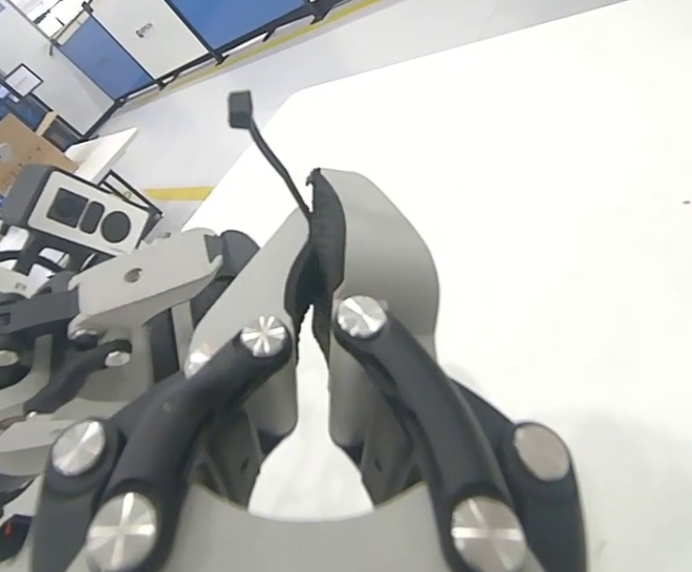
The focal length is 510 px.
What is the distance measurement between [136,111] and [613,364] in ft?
14.979

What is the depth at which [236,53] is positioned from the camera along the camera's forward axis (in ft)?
10.893

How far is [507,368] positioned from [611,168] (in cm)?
14.9

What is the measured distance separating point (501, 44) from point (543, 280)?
29.1cm

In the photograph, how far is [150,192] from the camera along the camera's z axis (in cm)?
263.4

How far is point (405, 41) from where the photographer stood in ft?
6.507

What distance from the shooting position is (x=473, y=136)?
402 millimetres

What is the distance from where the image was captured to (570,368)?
258 millimetres

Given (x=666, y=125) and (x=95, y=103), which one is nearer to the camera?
(x=666, y=125)

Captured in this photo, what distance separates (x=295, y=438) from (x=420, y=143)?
0.279 metres

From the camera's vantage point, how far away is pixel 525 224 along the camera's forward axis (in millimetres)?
322

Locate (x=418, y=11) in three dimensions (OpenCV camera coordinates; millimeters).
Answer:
(357, -1295, 2067)

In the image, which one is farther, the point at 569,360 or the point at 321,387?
the point at 321,387

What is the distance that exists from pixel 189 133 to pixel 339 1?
124.1cm

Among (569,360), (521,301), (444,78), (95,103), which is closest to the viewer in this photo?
(569,360)

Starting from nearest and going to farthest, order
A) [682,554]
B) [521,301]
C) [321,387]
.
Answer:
[682,554] < [521,301] < [321,387]

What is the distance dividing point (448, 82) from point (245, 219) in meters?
0.272

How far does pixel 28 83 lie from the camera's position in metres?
4.164

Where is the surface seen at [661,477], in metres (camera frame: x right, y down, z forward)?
(0.130, 0.075, 0.215)

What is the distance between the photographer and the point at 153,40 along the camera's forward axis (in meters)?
3.641

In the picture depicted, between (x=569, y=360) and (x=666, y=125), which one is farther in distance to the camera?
(x=666, y=125)

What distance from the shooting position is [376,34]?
7.089ft

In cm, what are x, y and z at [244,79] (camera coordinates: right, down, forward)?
(-63.2, -134.8, 287.2)
